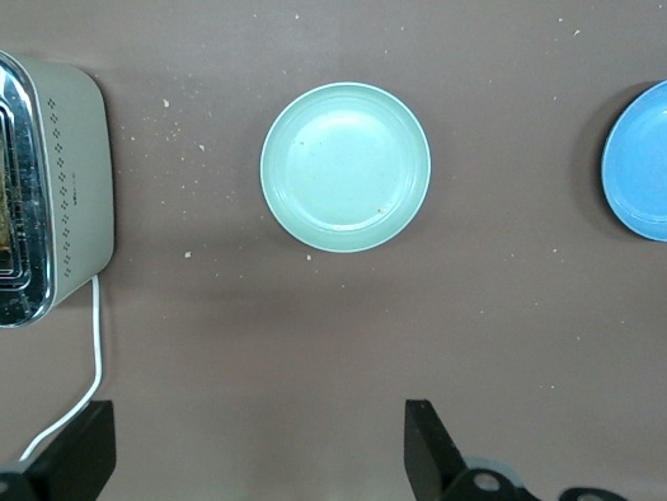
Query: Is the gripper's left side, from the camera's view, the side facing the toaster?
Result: Yes
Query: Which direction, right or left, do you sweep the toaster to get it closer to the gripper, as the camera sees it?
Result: Right
